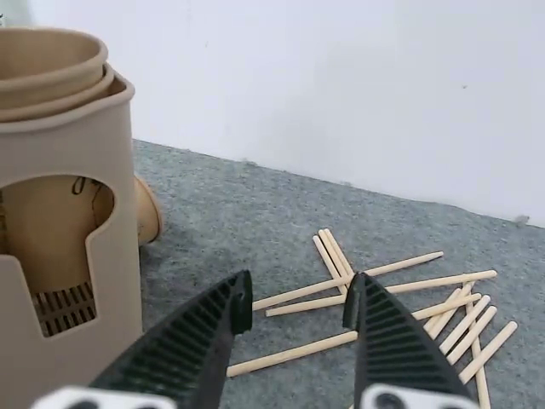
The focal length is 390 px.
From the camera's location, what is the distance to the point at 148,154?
45.6cm

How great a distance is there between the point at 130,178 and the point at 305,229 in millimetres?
226

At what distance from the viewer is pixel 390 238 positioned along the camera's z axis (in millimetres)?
371

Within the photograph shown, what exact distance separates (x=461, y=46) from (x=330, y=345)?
30.7cm

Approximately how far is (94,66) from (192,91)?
1.088 feet

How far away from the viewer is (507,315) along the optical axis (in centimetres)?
29.5

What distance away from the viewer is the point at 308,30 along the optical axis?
1.297 feet

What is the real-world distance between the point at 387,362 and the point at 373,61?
14.48 inches

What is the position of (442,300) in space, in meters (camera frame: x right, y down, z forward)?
(0.134, 0.076, 0.303)

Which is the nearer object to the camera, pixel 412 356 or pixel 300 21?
pixel 412 356

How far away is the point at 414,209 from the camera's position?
1.381 feet

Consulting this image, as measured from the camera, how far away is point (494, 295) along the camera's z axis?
0.312 meters

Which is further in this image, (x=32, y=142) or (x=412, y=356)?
(x=32, y=142)

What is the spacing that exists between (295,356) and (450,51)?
0.320 meters

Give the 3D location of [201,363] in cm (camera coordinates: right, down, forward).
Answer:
(-1.6, 3.7, 8.9)

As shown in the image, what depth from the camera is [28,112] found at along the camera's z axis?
12.3 cm

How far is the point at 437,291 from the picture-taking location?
12.25 inches

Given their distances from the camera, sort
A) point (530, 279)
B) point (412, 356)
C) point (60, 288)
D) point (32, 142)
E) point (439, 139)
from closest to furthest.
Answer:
1. point (412, 356)
2. point (32, 142)
3. point (60, 288)
4. point (530, 279)
5. point (439, 139)

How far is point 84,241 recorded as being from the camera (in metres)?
0.166

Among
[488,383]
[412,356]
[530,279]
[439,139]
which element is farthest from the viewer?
[439,139]

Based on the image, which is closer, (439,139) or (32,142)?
(32,142)

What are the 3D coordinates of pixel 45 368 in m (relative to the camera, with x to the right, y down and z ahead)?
(-0.102, 0.075, 0.174)

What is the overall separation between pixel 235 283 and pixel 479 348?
0.723 ft
